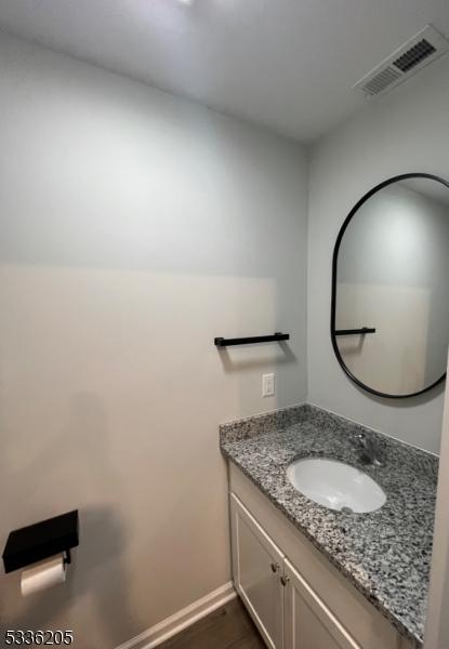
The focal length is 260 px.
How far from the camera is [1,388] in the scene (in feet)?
2.90

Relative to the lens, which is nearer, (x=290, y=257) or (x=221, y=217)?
(x=221, y=217)

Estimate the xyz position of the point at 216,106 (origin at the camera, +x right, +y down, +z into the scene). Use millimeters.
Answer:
(-34, -989, 1162)

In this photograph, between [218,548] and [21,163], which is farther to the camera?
[218,548]

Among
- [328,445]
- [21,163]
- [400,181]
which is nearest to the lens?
[21,163]

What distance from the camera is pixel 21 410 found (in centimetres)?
91

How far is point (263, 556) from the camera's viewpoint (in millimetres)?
1099

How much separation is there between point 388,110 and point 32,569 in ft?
7.31

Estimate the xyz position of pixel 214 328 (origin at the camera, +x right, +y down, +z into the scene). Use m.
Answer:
(-0.05, 0.02, 1.25)

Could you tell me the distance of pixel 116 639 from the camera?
114 cm

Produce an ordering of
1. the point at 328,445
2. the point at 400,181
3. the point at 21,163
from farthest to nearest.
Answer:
the point at 328,445 → the point at 400,181 → the point at 21,163

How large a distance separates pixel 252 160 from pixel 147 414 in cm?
133

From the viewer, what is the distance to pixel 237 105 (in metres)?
1.16

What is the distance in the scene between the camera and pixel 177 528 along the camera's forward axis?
1228mm

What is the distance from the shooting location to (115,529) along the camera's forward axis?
3.58 ft

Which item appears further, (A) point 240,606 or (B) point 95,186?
(A) point 240,606

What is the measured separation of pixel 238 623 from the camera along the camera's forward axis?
4.27 feet

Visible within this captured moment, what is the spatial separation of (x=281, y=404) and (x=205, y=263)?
906 mm

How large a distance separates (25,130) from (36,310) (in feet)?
2.01

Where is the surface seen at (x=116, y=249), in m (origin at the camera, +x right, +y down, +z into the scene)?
(-0.43, -0.30, 1.02)

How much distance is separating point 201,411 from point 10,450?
73cm

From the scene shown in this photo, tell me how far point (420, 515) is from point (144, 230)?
1453 millimetres

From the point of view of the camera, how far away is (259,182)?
1.32 metres
